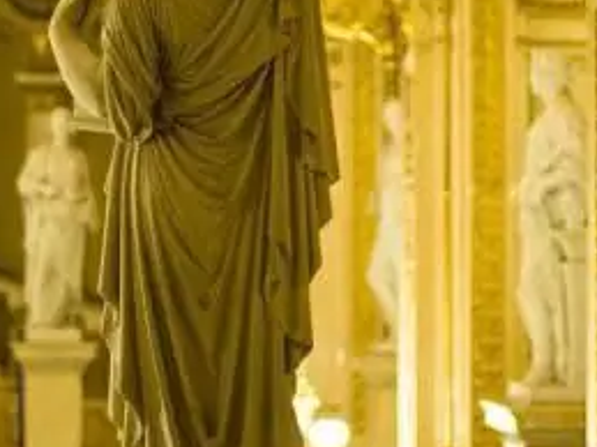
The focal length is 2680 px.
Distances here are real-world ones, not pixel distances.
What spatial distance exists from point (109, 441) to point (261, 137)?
1498cm

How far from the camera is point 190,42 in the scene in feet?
22.1

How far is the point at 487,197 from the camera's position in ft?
41.4

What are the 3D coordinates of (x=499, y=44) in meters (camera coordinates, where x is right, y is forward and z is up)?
(0.94, 12.60, 0.84)

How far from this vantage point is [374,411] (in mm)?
15816

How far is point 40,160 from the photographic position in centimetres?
1671

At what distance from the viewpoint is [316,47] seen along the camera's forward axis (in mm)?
6773

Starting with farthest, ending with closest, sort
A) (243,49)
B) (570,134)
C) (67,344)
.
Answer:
1. (67,344)
2. (570,134)
3. (243,49)

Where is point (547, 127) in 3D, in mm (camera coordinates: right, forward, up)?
(1043, 11220, 400)

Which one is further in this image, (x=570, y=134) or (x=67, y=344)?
(x=67, y=344)

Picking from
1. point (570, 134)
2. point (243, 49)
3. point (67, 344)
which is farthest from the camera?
point (67, 344)

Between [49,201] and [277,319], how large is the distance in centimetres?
996

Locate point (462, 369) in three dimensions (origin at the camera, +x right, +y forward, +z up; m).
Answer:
(0.77, 12.62, -0.69)

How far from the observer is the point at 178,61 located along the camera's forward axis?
671 centimetres

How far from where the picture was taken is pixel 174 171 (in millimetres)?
6732

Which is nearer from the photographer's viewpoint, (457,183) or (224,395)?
(224,395)

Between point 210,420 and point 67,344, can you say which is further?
point 67,344

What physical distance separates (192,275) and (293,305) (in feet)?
0.89

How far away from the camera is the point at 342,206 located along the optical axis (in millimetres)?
16209

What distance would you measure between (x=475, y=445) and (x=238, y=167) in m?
6.08

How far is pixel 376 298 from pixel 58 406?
2.08m

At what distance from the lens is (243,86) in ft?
22.1

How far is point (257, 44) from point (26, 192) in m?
9.98
